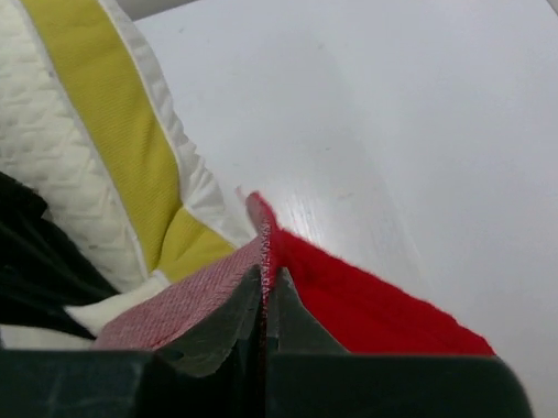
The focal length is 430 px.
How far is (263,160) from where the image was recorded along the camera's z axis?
0.502m

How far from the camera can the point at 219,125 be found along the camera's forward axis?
20.92 inches

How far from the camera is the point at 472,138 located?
469mm

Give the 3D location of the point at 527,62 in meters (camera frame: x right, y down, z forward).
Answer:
(0.286, -0.169, 0.495)

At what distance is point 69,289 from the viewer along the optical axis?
175mm

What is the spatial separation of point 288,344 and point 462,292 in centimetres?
37.5

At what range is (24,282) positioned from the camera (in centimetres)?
16.6

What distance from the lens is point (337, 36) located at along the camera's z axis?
55.7 cm

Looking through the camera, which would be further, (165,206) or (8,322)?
(165,206)

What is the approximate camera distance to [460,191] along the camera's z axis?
1.468 ft

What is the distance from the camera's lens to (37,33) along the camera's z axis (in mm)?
203

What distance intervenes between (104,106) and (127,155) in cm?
2.6

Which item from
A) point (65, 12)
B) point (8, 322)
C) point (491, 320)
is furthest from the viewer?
point (491, 320)

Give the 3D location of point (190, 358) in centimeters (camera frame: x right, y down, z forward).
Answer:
(-1.5, 2.5, 7.2)

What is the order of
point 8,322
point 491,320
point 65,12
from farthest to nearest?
point 491,320 > point 65,12 > point 8,322

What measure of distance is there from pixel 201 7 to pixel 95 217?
51.2cm

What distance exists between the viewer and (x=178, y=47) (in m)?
0.595

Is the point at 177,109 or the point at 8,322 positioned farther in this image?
the point at 177,109

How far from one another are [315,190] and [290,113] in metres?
0.108

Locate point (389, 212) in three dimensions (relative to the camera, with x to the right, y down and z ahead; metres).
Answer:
(0.114, 0.005, 0.452)

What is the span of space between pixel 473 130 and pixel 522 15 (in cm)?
17.5

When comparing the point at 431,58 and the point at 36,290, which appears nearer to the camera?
the point at 36,290

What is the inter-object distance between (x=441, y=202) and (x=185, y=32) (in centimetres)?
41.4
